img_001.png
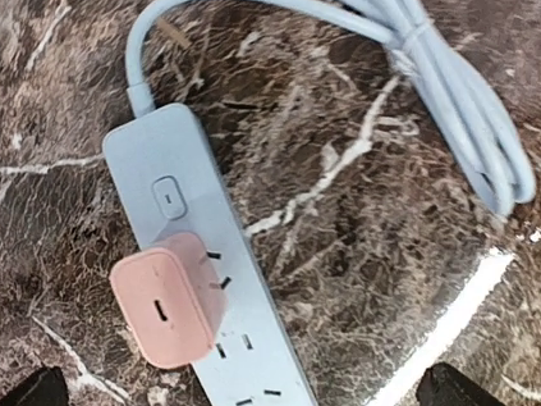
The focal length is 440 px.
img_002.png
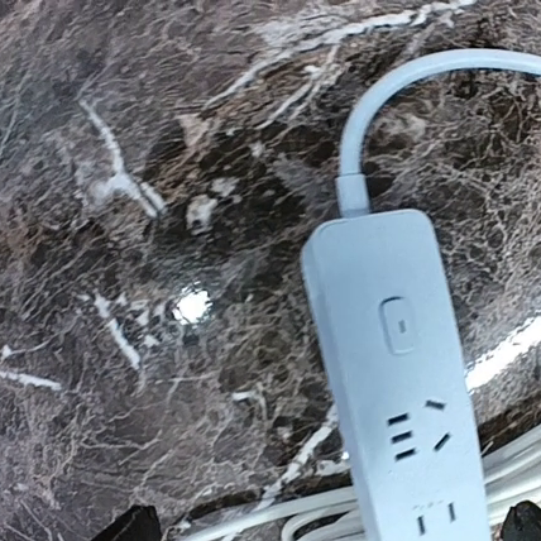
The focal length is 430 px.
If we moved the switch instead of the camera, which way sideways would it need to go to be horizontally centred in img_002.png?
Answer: Left.
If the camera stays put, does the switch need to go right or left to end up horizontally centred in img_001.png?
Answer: Right.
